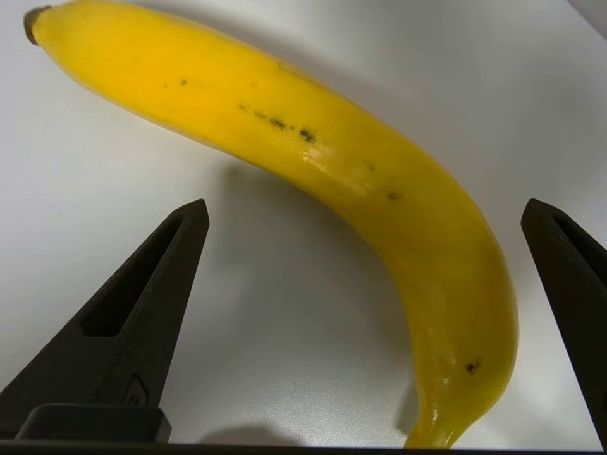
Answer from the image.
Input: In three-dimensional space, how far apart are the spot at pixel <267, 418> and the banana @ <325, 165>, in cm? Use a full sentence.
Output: Going straight from the spot at pixel <267, 418> to the banana @ <325, 165> covers 10.4 centimeters.
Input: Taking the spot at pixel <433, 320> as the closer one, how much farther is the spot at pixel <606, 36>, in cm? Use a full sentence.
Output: The front-to-back separation from the spot at pixel <433, 320> back to the spot at pixel <606, 36> is 3.6 centimeters.
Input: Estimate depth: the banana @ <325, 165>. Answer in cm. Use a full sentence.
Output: The camera sees the banana @ <325, 165> at a depth of 11.8 centimeters.
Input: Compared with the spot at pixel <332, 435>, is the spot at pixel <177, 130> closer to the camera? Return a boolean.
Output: True
